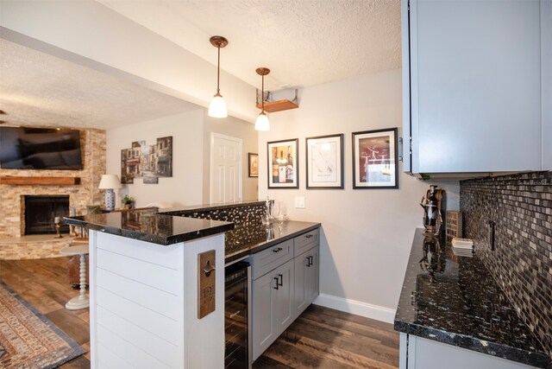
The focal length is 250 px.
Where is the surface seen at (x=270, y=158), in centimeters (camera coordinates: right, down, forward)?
(-7, -32, 312)

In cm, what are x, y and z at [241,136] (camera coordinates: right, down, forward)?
(-64, -89, 473)

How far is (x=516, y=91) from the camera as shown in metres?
0.69

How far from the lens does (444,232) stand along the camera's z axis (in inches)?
86.2

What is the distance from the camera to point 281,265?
2037mm

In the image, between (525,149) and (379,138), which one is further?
(379,138)

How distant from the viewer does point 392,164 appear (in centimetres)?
244

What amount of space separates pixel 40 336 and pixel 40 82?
278 centimetres

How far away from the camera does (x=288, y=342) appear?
2137mm

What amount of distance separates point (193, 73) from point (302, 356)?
254 centimetres

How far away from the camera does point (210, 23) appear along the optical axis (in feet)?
5.74

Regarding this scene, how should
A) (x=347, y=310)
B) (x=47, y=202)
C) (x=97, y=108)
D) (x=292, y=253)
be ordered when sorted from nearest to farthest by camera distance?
(x=292, y=253) → (x=347, y=310) → (x=97, y=108) → (x=47, y=202)

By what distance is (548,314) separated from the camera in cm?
63

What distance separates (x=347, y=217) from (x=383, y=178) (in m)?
0.54

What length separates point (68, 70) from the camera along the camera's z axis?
8.93 feet

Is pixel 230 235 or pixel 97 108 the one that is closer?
pixel 230 235

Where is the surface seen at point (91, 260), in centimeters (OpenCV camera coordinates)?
(-101, 42, 139)

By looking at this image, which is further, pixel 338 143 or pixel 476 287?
pixel 338 143

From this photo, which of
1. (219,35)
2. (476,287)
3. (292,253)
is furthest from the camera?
(292,253)

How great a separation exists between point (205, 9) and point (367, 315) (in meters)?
2.95

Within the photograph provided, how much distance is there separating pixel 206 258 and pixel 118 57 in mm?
1551

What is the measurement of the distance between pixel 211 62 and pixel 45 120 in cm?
456

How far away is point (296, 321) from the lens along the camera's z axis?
248 centimetres
